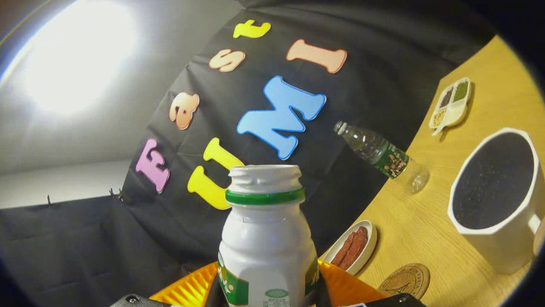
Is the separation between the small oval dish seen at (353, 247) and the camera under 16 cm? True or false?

False.

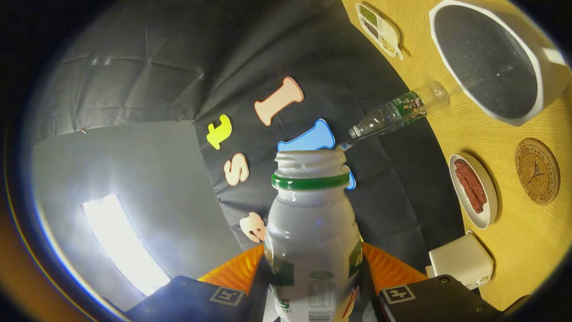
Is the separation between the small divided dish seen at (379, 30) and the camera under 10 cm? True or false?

False.

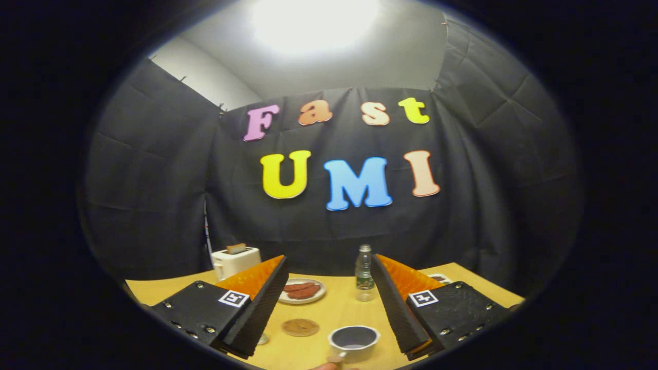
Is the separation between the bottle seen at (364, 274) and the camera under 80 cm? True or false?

True.

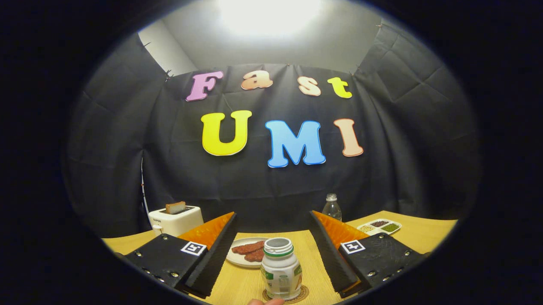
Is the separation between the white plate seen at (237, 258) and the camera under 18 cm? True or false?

False.

